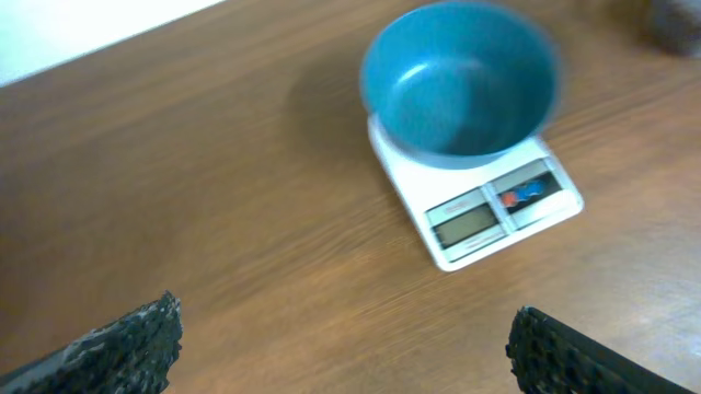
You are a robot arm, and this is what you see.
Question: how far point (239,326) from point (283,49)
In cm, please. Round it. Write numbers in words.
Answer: thirty-five centimetres

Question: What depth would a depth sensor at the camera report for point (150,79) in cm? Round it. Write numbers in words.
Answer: forty-seven centimetres

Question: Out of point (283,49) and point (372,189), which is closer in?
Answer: point (372,189)

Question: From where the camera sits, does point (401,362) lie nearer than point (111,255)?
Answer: yes

